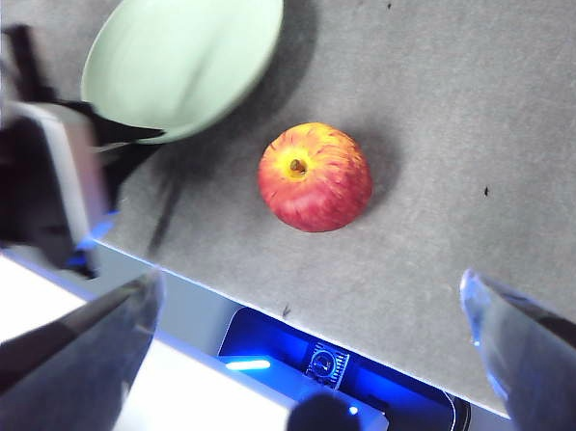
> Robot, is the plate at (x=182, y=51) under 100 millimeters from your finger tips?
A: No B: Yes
A
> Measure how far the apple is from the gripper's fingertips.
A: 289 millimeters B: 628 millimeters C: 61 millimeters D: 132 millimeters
D
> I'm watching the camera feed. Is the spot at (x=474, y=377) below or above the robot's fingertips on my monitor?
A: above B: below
B
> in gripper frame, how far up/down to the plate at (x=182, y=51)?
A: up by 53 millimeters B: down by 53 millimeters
A
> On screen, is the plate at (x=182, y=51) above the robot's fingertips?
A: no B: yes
B
